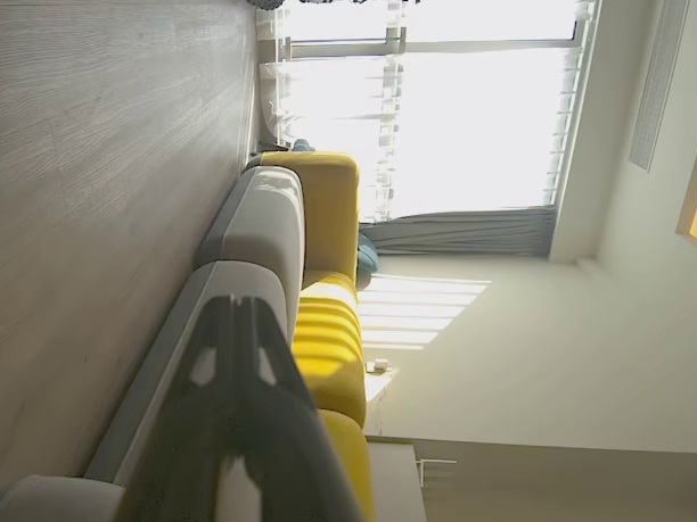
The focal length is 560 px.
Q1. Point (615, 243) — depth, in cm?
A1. 456.6 centimetres

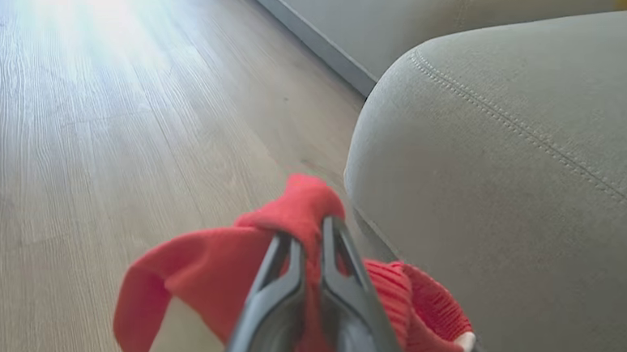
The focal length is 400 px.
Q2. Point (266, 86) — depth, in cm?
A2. 104.7 centimetres

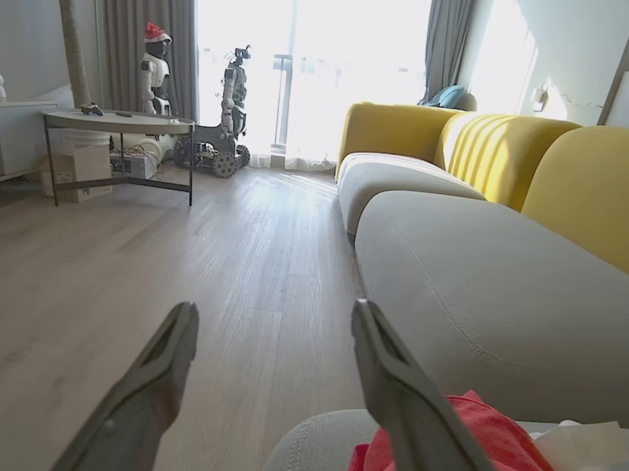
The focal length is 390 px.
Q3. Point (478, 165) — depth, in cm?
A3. 208.2 centimetres

